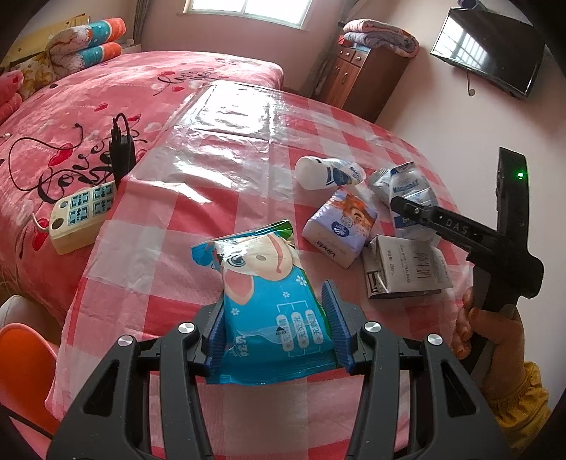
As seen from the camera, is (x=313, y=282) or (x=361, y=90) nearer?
(x=313, y=282)

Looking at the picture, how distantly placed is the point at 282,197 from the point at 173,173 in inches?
4.58

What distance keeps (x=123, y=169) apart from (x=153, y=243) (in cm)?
16.8

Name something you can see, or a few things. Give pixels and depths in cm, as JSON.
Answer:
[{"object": "flattened carton", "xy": [403, 269], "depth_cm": 17.0}, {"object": "checked counter", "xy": [219, 219], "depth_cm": 18.3}, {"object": "small bottle", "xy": [329, 172], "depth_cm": 21.8}, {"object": "cartoon tissue packet", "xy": [341, 226], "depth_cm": 18.4}, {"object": "blue wipes packet", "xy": [272, 311], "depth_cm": 8.9}]

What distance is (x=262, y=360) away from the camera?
77mm

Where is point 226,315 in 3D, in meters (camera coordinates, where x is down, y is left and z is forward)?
(0.037, 0.023, 0.086)

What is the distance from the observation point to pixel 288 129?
0.317 metres

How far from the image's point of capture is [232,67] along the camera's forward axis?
89.1 cm

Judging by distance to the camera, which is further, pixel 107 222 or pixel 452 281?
pixel 452 281

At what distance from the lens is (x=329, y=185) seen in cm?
22.2

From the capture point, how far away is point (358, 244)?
0.179 meters

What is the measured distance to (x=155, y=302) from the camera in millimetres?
127

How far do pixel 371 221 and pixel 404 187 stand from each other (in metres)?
0.063

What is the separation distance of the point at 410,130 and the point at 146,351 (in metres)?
1.484

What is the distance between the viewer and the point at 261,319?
86mm

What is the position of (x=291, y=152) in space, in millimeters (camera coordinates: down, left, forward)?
(-105, -16, 279)

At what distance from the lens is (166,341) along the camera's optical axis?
0.209 feet

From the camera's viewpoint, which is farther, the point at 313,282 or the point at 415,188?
the point at 415,188
